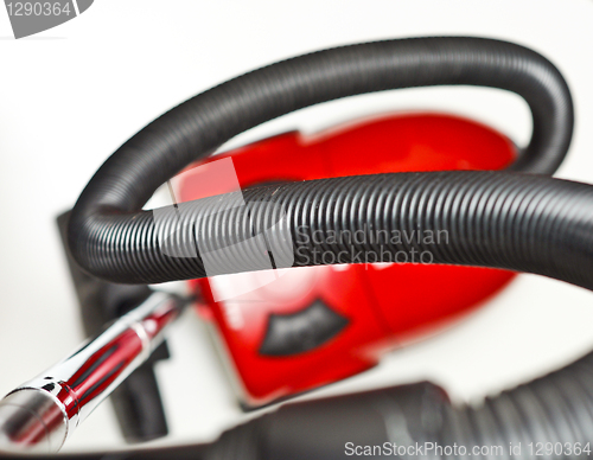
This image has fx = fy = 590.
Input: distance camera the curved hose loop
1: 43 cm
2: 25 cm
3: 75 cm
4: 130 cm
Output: 1: 43 cm
